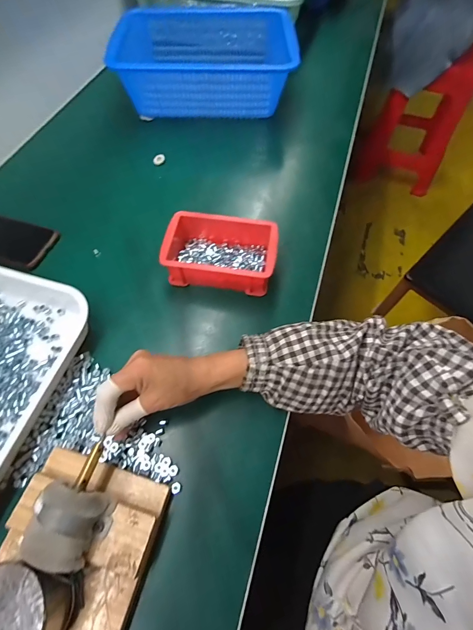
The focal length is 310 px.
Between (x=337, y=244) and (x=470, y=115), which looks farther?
(x=470, y=115)

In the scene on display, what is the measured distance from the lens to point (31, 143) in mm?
598

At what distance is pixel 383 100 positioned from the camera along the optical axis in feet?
4.924

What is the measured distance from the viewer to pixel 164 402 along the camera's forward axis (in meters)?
0.305

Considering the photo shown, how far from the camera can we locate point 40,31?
1.999 ft

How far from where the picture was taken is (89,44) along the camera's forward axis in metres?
0.686

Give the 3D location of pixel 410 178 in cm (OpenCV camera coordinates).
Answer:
(100.6, -79.1, 178.2)

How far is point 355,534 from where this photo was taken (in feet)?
1.327

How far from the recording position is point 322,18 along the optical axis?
1013mm

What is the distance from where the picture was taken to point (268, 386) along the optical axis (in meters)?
0.339

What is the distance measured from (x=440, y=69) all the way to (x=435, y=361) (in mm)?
1778

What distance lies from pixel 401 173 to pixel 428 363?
1.896 m

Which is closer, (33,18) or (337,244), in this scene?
(33,18)

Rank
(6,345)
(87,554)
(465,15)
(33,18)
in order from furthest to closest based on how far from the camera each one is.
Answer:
(465,15)
(33,18)
(6,345)
(87,554)

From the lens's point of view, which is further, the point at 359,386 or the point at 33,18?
the point at 33,18

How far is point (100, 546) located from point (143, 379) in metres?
0.150

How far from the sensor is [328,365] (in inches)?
12.76

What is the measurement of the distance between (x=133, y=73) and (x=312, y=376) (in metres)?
0.611

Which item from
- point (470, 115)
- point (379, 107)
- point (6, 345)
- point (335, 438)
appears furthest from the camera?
point (470, 115)

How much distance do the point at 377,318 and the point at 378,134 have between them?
1670 millimetres

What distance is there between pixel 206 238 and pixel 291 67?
378 millimetres

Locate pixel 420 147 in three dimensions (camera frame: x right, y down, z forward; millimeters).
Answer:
(1188, -1084, 1985)

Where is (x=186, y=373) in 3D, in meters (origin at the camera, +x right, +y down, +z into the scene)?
(-0.051, 0.059, 0.310)
